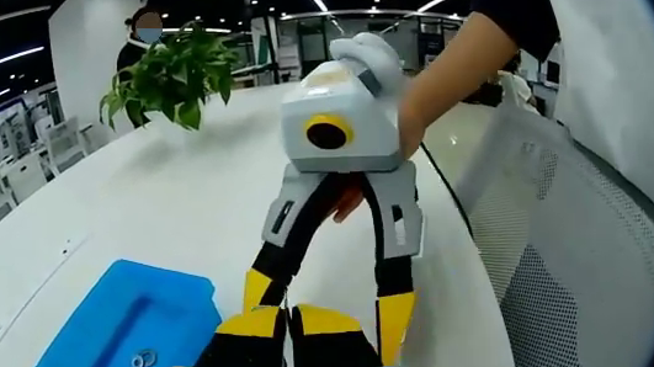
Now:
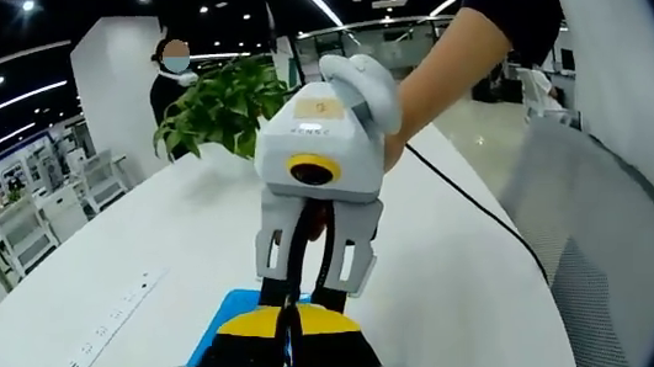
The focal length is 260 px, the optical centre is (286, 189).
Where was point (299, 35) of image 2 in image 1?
[282, 16]
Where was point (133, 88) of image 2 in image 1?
[105, 56]
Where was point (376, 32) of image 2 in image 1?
[360, 21]
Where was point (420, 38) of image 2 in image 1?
[405, 33]
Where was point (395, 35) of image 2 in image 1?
[380, 26]
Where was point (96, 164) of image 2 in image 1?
[63, 132]
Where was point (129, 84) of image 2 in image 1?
[102, 52]
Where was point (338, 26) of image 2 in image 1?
[322, 11]
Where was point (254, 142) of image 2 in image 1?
[197, 111]
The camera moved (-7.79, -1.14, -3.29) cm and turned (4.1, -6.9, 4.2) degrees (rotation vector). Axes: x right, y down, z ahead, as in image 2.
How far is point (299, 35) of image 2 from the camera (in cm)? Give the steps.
Match in image 1: (282, 16)
Lens distortion: too large to triangulate
Depth by eye: about 520.4 cm
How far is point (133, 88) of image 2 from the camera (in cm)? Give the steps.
Match in image 1: (105, 56)
Lens distortion: too large to triangulate
Depth by eye: about 266.8 cm
